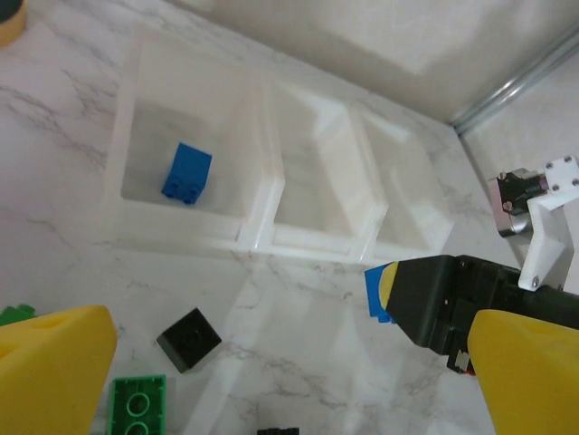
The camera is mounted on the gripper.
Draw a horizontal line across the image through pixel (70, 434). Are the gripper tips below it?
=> no
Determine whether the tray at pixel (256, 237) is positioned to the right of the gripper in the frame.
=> no
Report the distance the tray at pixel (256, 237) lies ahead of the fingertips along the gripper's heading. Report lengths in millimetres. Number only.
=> 187
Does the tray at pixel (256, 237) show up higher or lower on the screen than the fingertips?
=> higher
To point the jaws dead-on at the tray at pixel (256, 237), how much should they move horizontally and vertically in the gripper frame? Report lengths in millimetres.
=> 32 left; 94 down
